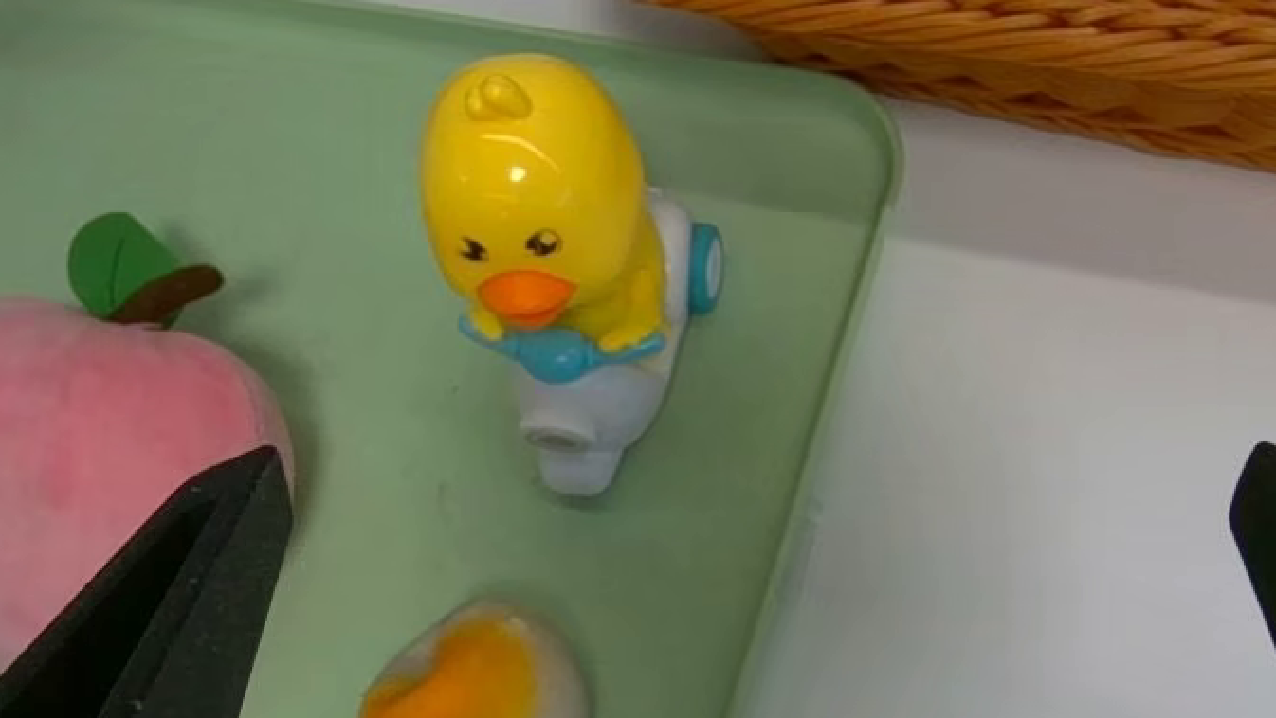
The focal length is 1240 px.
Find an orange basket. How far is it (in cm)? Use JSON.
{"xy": [1015, 6], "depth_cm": 28.2}
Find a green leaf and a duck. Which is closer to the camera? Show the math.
Green leaf: at (122, 258), depth ~ 36.7 cm
Duck: at (535, 182), depth ~ 26.5 cm
Comparison: 26.5 < 36.7
Closer: duck
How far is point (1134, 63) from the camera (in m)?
0.277
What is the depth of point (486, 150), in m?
0.263
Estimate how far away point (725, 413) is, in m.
0.365
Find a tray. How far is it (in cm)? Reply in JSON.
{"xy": [88, 88], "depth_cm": 45.3}
